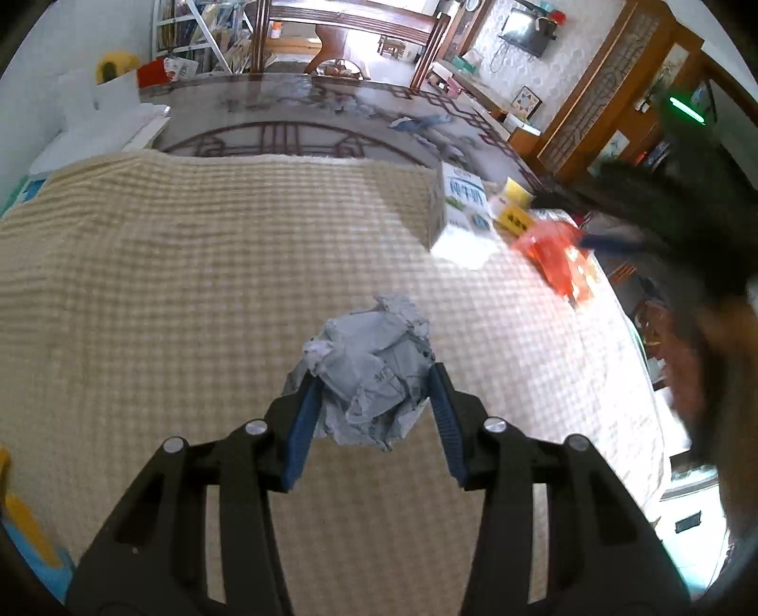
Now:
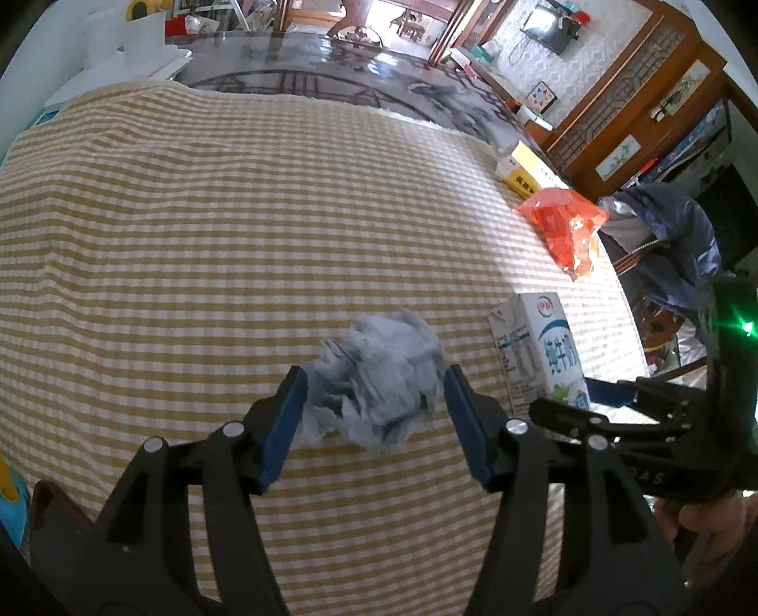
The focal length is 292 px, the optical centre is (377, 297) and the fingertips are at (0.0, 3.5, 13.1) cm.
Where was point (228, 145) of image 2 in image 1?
[213, 223]
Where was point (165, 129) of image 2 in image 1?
[148, 207]
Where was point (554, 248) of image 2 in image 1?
[552, 278]
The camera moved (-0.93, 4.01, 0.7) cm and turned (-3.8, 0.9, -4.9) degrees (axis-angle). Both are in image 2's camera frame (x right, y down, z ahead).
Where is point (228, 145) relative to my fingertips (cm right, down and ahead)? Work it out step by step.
Same point in image 1: (213, 223)
Lens distortion: too large to triangulate
Depth ≈ 19.5 cm
Right of the camera ≈ -12.3 cm
Down from the camera ≈ -12.6 cm
From the fingertips = (right, down, depth) - fingertips = (-12.3, -12.6, 19.5) - (0.0, 3.5, 13.1) = (-12.3, -16.1, 6.4) cm
Would the fingertips close on that exact spot? no
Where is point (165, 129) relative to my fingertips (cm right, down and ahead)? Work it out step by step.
Same point in image 1: (148, 207)
Lens distortion: too large to triangulate
Depth ≈ 17.4 cm
Right of the camera ≈ -18.7 cm
Down from the camera ≈ -14.9 cm
From the fingertips = (right, down, depth) - fingertips = (-18.7, -14.9, 17.4) - (0.0, 3.5, 13.1) = (-18.7, -18.4, 4.3) cm
Would the fingertips close on that exact spot? no
